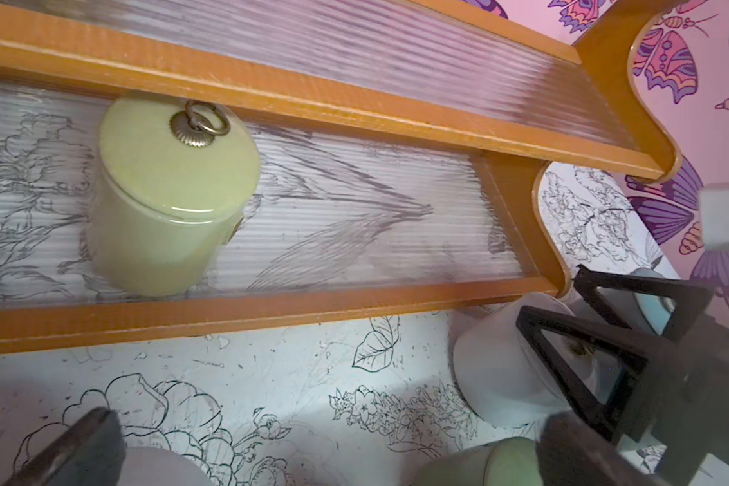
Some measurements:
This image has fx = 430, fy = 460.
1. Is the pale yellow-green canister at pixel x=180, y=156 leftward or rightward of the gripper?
left
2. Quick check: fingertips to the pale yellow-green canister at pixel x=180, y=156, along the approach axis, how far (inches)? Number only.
4.9
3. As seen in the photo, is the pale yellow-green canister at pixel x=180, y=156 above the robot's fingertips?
yes
